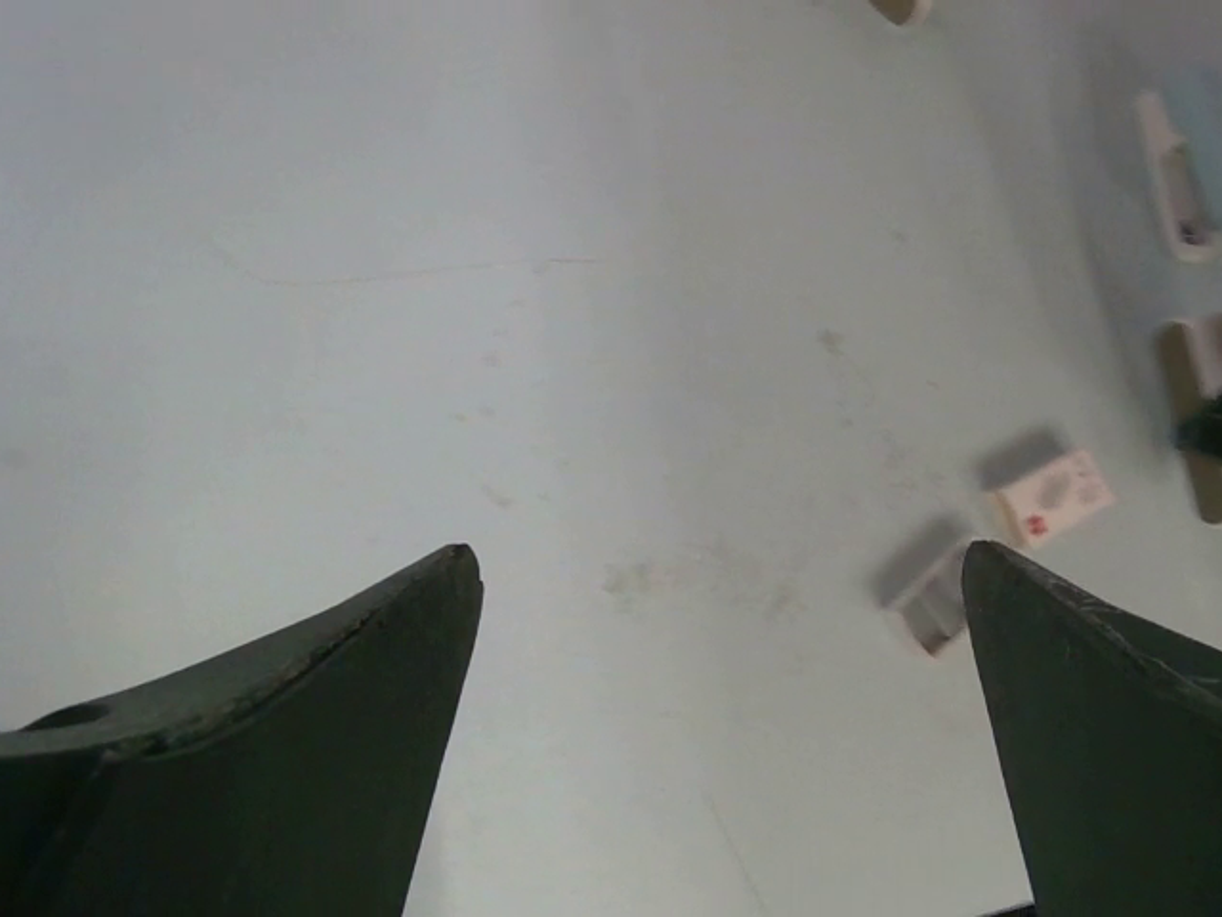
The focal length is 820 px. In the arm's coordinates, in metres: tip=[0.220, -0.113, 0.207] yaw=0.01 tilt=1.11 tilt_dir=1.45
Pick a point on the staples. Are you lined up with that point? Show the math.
Staples: at (936, 604)
Spot straight below the gripper: (602, 600)
Error right in the image ~ 0.154 m
Error up in the image ~ -0.002 m
Image right, in the arm's axes = (cos(yaw), sin(yaw)) = (cos(0.01), sin(0.01)) = (1.000, 0.010)
Image up, in the arm's axes = (-sin(yaw), cos(yaw)) = (-0.010, 1.000)
Move = error right * image right + error up * image up = 0.154 * (1.000, 0.010) + (-0.002) * (-0.010, 1.000) = (0.154, 0.000) m
Target = tip + move = (0.220, -0.113) + (0.154, 0.000) = (0.374, -0.113) m
Length of the move = sqrt(0.154**2 + 0.000**2) = 0.154 m
Lined up (within 0.02 m)? 0.154 >= 0.02, so no
